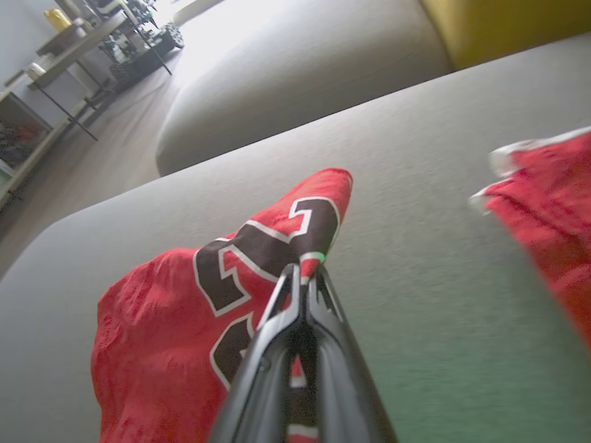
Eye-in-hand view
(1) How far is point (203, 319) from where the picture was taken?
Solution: 141 mm
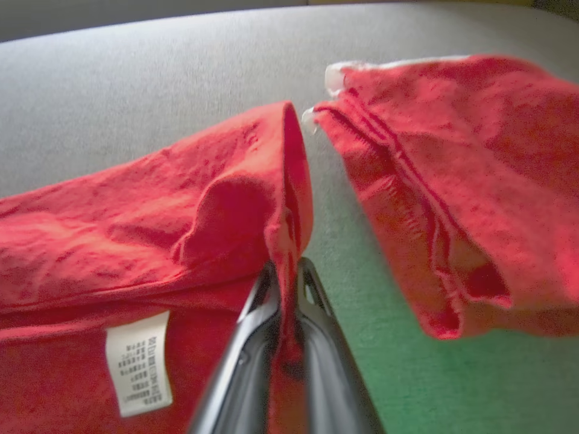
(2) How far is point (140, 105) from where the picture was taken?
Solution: 215 mm
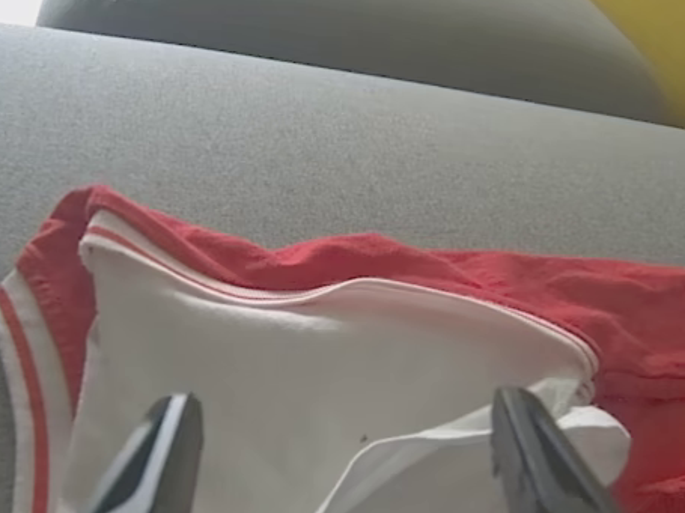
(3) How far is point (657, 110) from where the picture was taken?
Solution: 741 mm
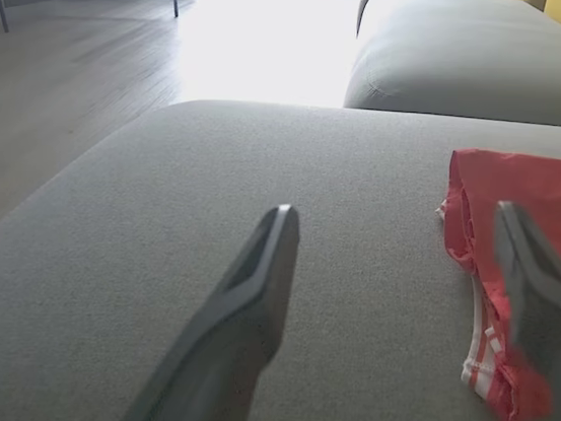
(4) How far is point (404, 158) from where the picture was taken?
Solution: 434 mm
